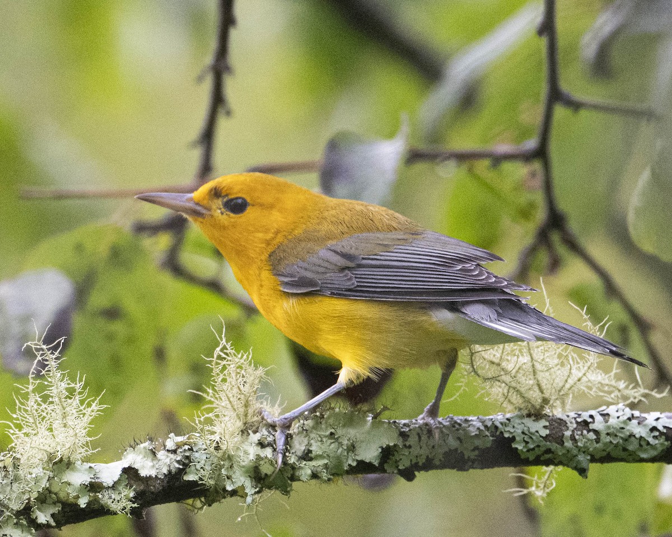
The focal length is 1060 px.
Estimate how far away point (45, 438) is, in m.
0.226
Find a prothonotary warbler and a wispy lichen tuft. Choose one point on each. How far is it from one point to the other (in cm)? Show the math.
Prothonotary warbler: pixel (363, 282), depth ≈ 26.3 cm
Wispy lichen tuft: pixel (550, 383), depth ≈ 24.9 cm
Gap in the image plane ≈ 4.9 cm
Depth gap = 26.3 - 24.9 = 1.4 cm
Total distance = sqrt(gap in the image plane^2 + depth gap^2) = sqrt(4.9^2 + 1.4^2) = 5.1 cm
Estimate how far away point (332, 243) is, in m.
0.274
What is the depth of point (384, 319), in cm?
25.4
